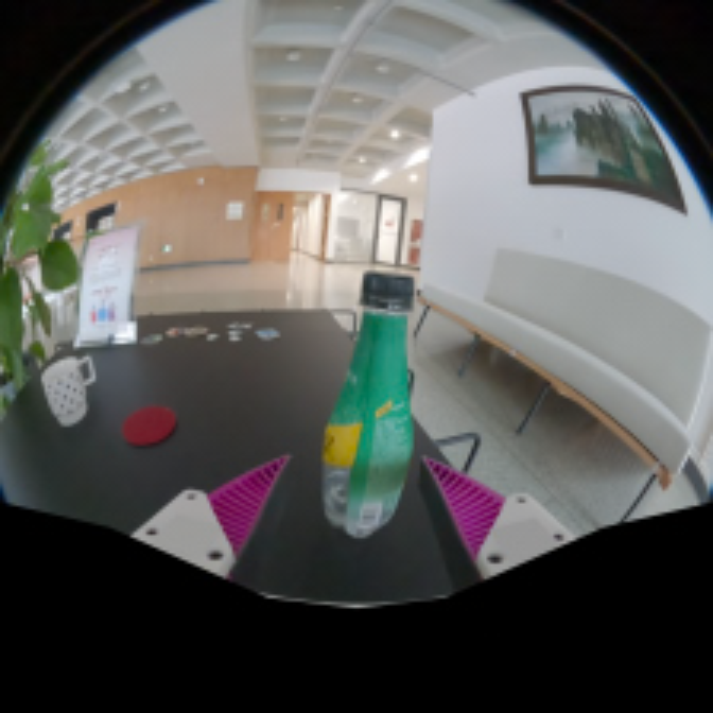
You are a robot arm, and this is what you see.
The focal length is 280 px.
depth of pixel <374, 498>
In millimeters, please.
Around 179mm

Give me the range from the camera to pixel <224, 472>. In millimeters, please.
Around 255mm

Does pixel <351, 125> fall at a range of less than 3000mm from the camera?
No

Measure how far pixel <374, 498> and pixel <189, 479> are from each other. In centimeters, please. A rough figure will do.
Around 20cm

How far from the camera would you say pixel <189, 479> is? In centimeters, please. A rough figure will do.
Around 23cm

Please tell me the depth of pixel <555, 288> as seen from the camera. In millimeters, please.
Around 1461mm

